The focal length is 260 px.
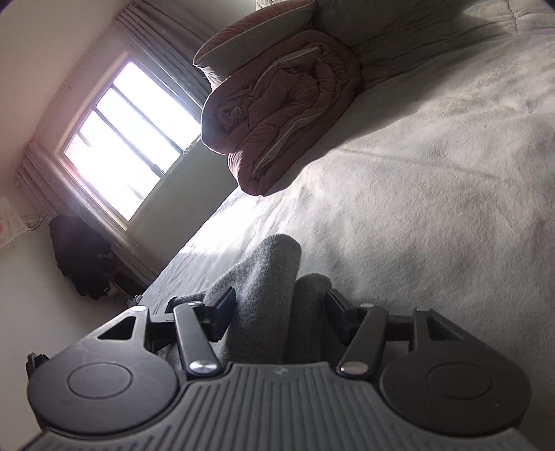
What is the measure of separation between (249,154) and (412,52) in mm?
481

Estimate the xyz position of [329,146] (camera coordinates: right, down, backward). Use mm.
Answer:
(103, -170, -503)

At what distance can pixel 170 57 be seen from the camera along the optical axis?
5.725 ft

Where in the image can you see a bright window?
(128,139)

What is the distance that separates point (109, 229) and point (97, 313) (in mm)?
841

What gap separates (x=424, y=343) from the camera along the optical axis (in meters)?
0.062

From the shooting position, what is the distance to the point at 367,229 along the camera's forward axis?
0.213m

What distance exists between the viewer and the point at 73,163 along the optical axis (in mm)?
2129

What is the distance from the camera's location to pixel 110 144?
2.157 meters

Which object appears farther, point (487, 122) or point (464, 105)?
point (464, 105)

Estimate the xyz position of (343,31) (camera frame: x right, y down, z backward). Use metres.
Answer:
(0.177, -0.546, -0.539)

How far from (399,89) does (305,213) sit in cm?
29.7

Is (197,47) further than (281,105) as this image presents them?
Yes

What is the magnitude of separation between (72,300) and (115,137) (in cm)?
168.8

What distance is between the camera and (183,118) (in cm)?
222.1

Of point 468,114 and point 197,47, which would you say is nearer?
point 468,114

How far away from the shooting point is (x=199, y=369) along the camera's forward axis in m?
0.056

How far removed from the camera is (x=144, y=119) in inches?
84.50

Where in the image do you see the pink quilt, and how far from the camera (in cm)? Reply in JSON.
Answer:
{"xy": [284, 118], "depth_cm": 65.5}
